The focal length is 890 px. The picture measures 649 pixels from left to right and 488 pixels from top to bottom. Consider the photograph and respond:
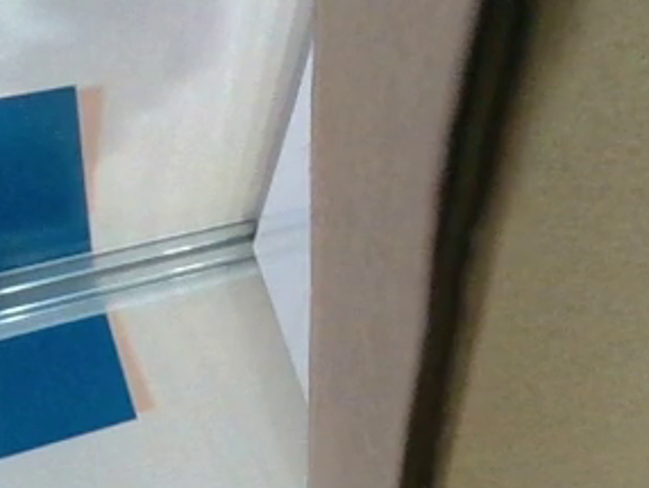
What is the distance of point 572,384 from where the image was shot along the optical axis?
0.132 meters

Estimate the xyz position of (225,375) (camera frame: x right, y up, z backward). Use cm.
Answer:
(-8.5, -11.5, -77.6)

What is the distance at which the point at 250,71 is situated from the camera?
583mm

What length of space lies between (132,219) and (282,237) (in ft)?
0.450

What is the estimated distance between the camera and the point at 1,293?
2.446 ft

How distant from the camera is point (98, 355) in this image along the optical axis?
763mm

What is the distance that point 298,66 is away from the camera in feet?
1.912

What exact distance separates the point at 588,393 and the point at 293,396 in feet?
2.155

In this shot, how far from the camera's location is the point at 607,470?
14.6 centimetres

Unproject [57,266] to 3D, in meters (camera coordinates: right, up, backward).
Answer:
(-0.224, -0.020, -0.757)

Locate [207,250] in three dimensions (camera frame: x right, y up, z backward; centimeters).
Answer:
(-10.4, -0.7, -80.2)

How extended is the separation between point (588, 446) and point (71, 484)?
644 mm

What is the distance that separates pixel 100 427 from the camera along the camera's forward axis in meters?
0.738

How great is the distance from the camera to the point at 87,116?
0.572 metres

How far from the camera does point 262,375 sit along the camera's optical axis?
0.781 metres
